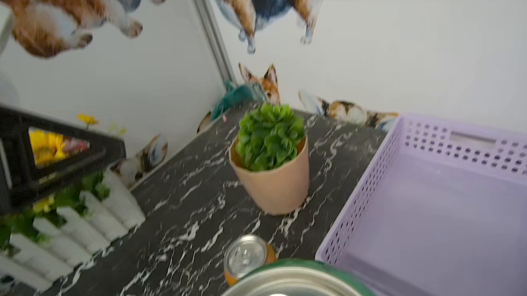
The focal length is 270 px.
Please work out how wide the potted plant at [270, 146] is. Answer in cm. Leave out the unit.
14.4
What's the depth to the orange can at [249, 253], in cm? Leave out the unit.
33.0
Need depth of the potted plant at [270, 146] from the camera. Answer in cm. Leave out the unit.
43.2
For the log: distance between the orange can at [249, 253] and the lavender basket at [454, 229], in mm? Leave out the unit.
325
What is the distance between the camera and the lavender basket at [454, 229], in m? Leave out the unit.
0.424
